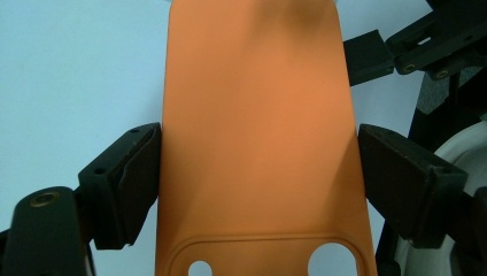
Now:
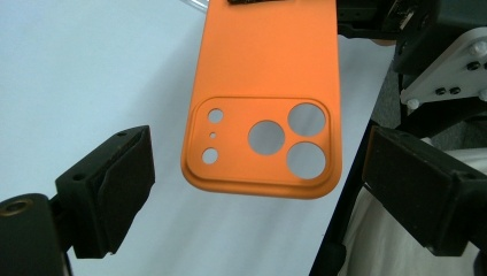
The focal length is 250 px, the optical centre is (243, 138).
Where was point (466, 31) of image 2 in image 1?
moved
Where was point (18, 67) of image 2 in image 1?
[20, 107]
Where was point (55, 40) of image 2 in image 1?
[52, 72]
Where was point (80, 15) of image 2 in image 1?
[74, 39]
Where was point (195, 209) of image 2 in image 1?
hidden
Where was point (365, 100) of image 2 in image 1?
[406, 87]
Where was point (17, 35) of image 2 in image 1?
[15, 72]
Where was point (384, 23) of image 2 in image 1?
moved
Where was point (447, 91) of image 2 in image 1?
moved
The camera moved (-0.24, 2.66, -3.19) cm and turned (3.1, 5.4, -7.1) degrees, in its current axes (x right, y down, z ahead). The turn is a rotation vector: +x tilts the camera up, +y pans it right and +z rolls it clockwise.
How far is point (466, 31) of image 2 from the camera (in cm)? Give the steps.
Same point in image 1: it moved, so can't triangulate
Depth ~ 10.8 cm
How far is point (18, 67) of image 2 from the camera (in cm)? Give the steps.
Same point in image 1: (20, 107)
Lens distortion: small
Without the rotation = (20, 107) rotated by (-3.1, -5.4, 7.1) degrees = (-19, 87)
Shift in x = -19 - 18 = -37 px
Pixels from centre = -19 - 243 = -262 px
Depth = (focal length * move right - pixels from centre * move ahead) / shift = (250 * (-0.24) - (-262) * (-3.19)) / (-37) = (-60 - 835.78) / (-37) = -895.78 / (-37) = 24.2 cm
